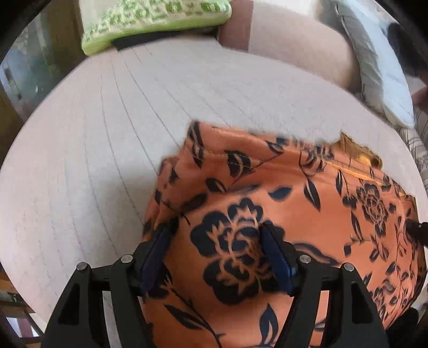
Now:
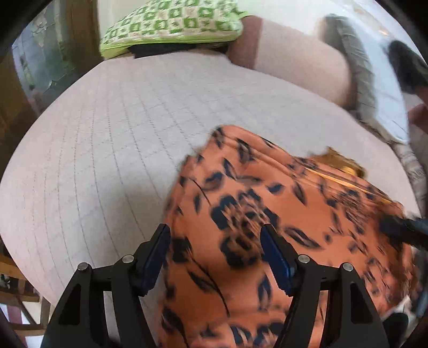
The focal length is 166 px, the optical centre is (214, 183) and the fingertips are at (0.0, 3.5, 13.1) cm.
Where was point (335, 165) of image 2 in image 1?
[350, 154]
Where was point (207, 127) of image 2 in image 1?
[192, 119]
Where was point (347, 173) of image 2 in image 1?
[362, 163]
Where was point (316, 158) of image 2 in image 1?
[329, 148]
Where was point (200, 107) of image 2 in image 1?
[186, 95]
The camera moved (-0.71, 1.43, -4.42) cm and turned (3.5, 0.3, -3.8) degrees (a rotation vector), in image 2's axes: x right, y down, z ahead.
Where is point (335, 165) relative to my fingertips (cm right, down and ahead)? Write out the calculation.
Same point in image 1: (350, 154)
Lens distortion: too large to triangulate
Depth ≈ 20.9 cm
Right of the camera ≈ 19.3 cm
Down from the camera ≈ -2.8 cm
Offset = (right, down, depth) − fingertips = (19.3, -2.8, 20.9) − (0.0, 3.5, 13.1) = (19.3, -6.3, 7.8) cm
Would the fingertips close on that exact spot? no
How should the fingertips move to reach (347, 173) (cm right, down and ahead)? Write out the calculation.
Same point in image 1: (362, 163)
Lens distortion: too large to triangulate
Depth ≈ 20.1 cm
Right of the camera ≈ 21.4 cm
Down from the camera ≈ -1.5 cm
Offset = (right, down, depth) − fingertips = (21.4, -1.5, 20.1) − (0.0, 3.5, 13.1) = (21.4, -5.0, 7.0) cm
Would the fingertips close on that exact spot? no
